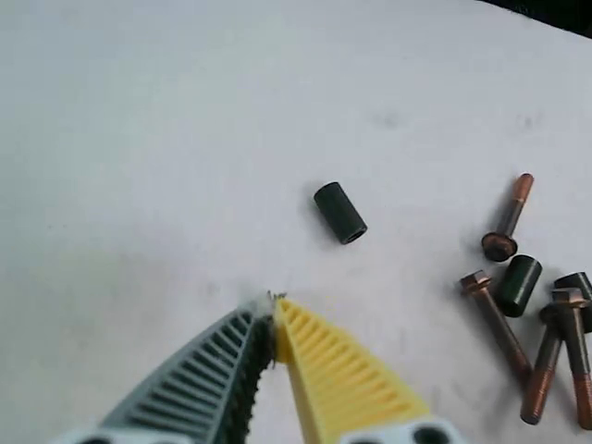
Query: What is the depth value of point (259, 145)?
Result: 27.8 cm
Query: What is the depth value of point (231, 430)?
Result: 8.3 cm
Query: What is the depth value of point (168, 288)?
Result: 22.5 cm
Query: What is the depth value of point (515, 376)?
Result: 23.6 cm
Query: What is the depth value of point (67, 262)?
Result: 22.2 cm
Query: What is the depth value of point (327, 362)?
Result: 10.0 cm
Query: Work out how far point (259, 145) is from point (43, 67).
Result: 15.3 cm
